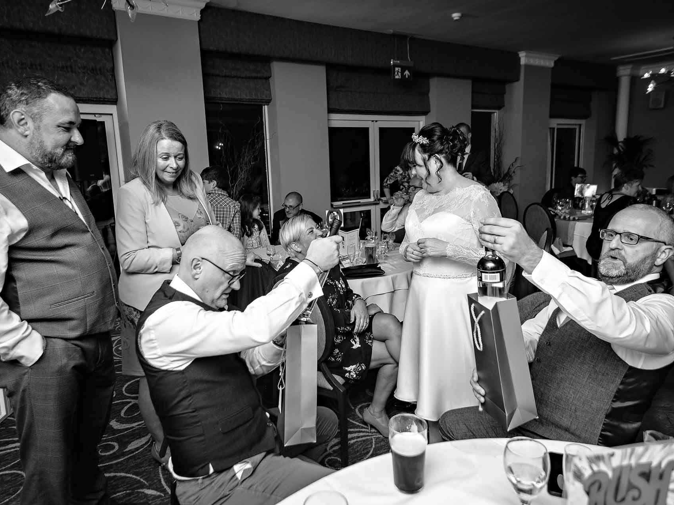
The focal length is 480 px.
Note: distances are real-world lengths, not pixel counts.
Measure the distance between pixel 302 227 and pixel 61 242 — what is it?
3.75 ft

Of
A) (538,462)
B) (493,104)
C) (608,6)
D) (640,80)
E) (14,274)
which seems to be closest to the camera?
(538,462)

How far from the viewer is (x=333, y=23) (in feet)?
18.6

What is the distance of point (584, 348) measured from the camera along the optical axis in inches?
58.7

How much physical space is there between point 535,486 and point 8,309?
1.59m

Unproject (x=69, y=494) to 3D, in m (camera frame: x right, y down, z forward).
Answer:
(-0.97, 0.87, 1.77)

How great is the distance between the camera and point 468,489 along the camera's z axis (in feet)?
3.33

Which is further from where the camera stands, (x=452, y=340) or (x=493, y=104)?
(x=493, y=104)

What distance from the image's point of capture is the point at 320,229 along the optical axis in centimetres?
214

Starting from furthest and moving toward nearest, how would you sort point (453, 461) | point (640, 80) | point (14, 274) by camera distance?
point (640, 80) > point (14, 274) > point (453, 461)

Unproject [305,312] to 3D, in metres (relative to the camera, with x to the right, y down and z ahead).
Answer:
(-0.10, 0.20, 1.57)

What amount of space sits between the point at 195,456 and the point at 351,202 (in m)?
5.52

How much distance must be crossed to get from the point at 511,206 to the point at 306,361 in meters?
5.40

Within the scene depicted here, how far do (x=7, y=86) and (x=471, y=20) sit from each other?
5.42 meters

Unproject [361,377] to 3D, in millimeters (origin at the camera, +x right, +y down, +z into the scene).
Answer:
(132, 663, 2534)

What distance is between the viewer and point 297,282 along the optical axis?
137cm

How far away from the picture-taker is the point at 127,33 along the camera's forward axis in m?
4.43

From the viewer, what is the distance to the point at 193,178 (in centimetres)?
251

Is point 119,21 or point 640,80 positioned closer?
point 119,21

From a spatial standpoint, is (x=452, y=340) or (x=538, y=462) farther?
(x=452, y=340)

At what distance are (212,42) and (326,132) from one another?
1.68 meters

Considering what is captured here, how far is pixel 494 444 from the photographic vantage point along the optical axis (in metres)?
1.17

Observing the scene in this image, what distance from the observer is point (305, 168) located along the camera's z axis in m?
5.86
